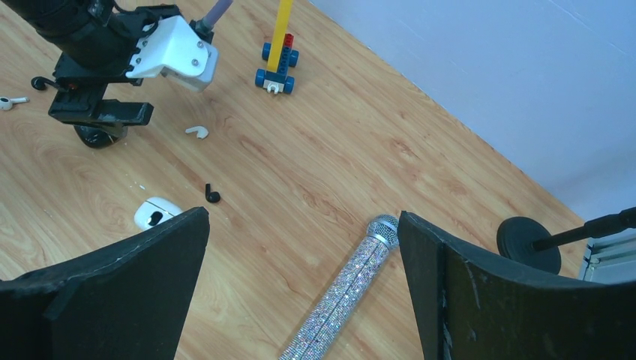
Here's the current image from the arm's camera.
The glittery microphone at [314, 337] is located 26.0 centimeters from the end effector's fingertips.
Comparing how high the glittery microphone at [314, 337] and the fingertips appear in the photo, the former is lower.
